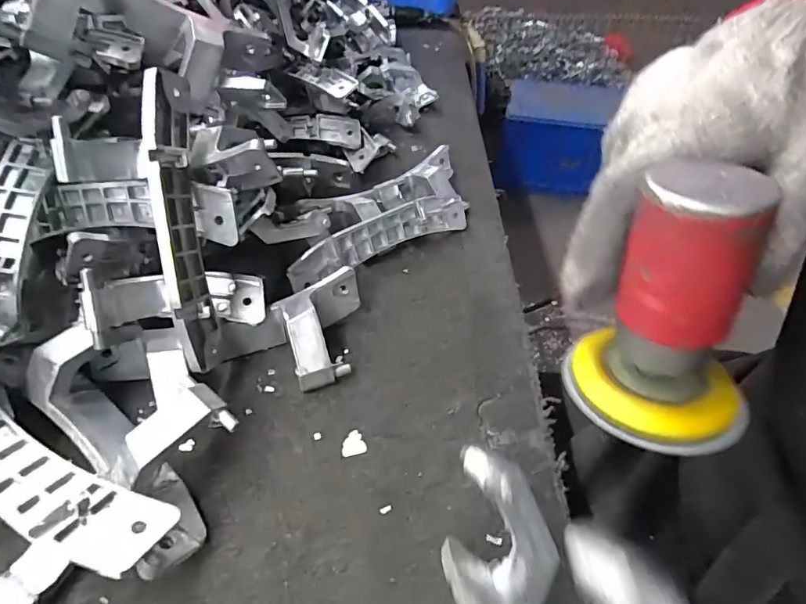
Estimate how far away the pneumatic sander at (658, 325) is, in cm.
19.6
